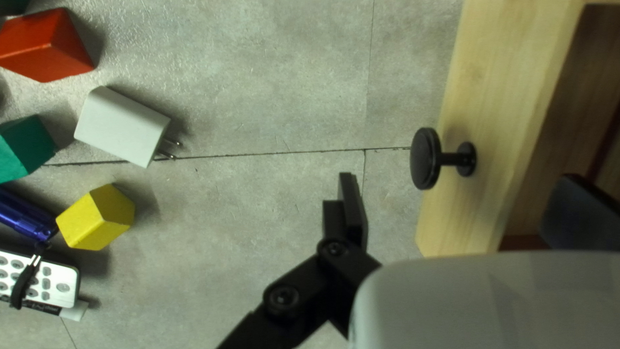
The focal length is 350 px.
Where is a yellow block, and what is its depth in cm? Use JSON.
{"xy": [96, 216], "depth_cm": 26.2}
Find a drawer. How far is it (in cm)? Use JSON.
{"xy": [494, 84], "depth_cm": 14.7}
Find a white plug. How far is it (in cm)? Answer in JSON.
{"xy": [123, 126], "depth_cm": 24.5}
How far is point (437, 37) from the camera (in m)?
0.261
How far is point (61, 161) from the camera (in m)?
0.278
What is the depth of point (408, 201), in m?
0.328
